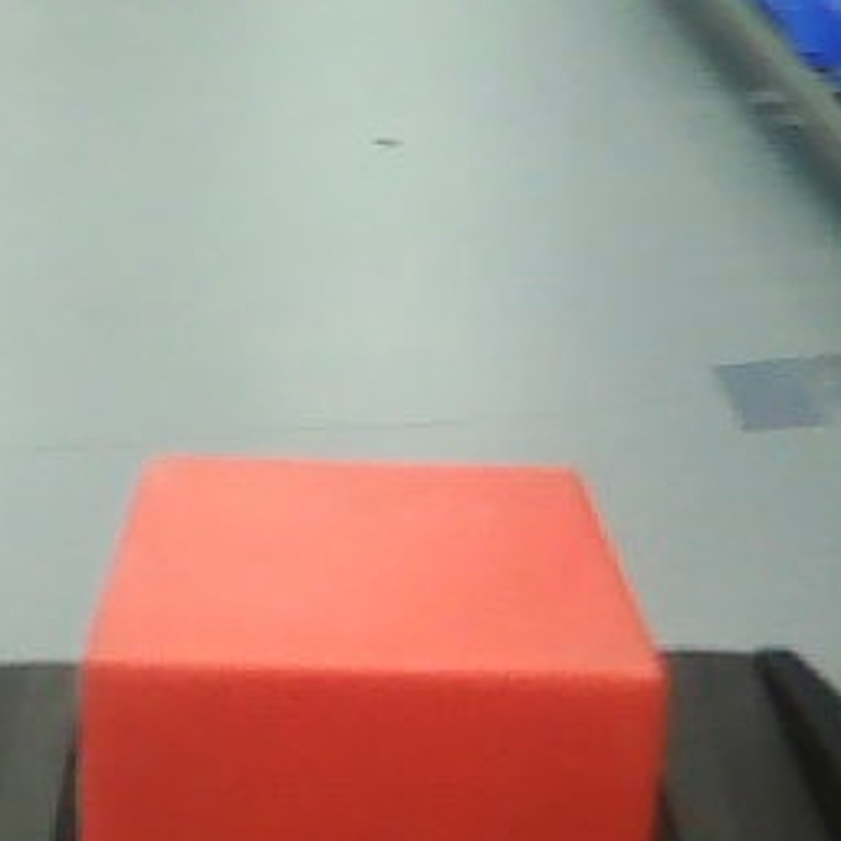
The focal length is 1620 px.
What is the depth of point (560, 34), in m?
2.713
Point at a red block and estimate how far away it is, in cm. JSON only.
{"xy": [376, 678], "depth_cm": 9.8}
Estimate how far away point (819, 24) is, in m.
2.034
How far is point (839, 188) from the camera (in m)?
2.177
